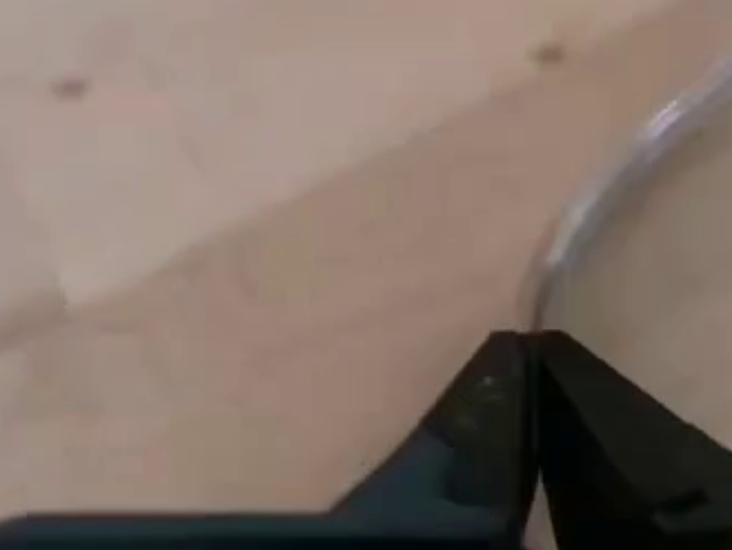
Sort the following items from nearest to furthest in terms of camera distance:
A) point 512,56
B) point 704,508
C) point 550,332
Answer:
point 704,508 → point 550,332 → point 512,56

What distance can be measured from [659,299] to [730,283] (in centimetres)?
1.2

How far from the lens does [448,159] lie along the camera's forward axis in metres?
0.123

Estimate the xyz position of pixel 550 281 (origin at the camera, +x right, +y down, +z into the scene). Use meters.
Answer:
(0.031, 0.001, 0.116)

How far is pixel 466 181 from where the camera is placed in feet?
0.402

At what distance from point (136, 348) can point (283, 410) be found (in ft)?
0.087

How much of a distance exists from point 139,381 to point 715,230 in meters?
0.099

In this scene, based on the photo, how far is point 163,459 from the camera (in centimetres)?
12.1

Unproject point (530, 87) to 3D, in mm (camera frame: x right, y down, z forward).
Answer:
(29, -33, 124)

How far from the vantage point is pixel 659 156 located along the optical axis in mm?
119

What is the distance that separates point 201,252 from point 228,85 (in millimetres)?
30

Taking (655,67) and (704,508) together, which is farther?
(655,67)

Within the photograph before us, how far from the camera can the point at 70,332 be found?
126mm

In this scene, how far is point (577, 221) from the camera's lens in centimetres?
11.8

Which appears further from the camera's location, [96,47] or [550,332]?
[96,47]

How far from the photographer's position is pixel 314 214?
0.409 ft

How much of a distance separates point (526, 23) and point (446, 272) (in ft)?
0.156

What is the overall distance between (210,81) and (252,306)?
0.135 ft

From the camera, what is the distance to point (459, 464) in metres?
0.066

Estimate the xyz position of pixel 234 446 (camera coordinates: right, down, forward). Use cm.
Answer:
(-2.1, 2.7, 12.0)

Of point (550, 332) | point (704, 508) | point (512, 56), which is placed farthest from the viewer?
point (512, 56)

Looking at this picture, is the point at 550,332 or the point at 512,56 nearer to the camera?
the point at 550,332

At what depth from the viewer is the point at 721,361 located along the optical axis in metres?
0.112
